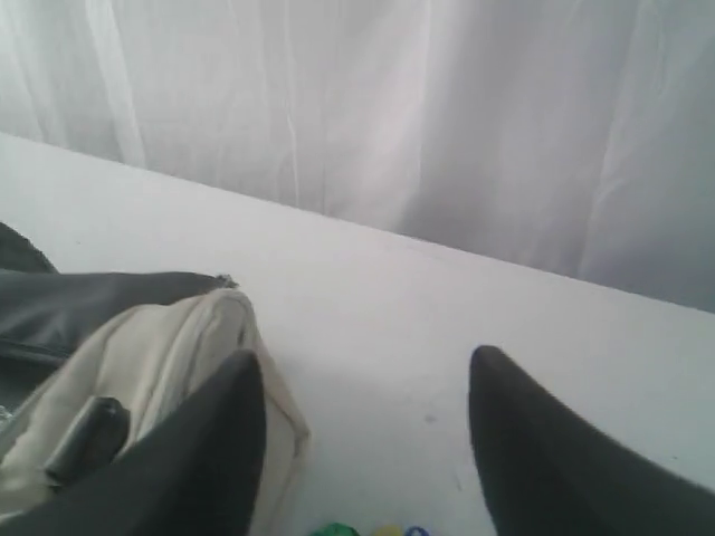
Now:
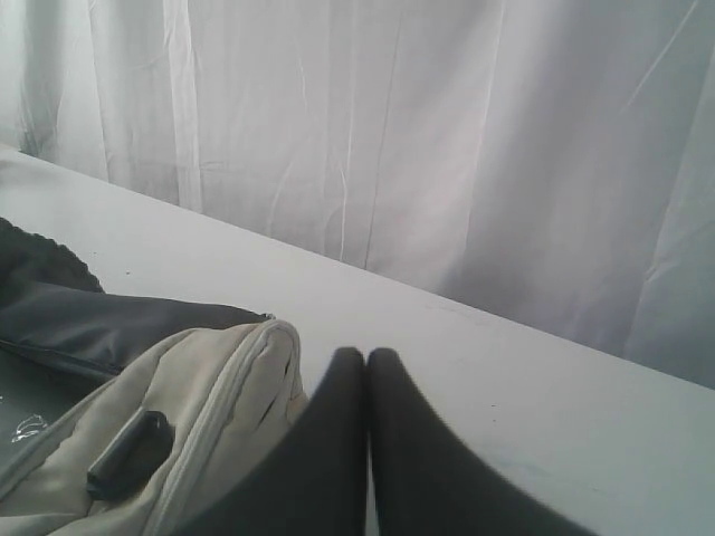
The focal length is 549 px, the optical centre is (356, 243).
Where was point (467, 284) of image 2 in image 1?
[424, 219]
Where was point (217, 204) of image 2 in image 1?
[161, 157]
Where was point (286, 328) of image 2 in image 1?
[236, 297]
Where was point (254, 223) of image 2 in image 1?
[202, 174]
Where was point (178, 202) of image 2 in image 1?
[119, 157]
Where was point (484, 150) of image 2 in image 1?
[431, 81]
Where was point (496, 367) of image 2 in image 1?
[456, 300]
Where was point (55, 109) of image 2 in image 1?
out of view
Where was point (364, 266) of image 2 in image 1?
[321, 209]
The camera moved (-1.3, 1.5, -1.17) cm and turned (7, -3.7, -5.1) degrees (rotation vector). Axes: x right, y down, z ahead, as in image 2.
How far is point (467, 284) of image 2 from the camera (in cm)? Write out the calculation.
Same point in image 1: (424, 219)
Lens distortion: small
With the camera's turn undone = (424, 219) rotated by (-7, 3.7, 5.1) degrees = (459, 294)
Parallax in y = 294 - 284 = 10 px
Pixels from centre = 294 - 243 = 51 px
Depth = (focal length * move down - pixels from centre * move ahead) / parallax = (549 * 1.5 - 51 * (-1.17)) / 10 = (823.5 - (-59.67)) / 10 = 883.17 / 10 = 88.3 cm
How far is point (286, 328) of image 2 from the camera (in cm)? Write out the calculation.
Same point in image 1: (236, 297)
Lens distortion: small
With the camera's turn undone = (236, 297) rotated by (-7, 3.7, 5.1) degrees = (263, 355)
Parallax in y = 355 - 328 = 27 px
Pixels from centre = 355 - 243 = 112 px
Depth = (focal length * move down - pixels from centre * move ahead) / parallax = (549 * 1.5 - 112 * (-1.17)) / 27 = (823.5 - (-131.04)) / 27 = 954.54 / 27 = 35.4 cm
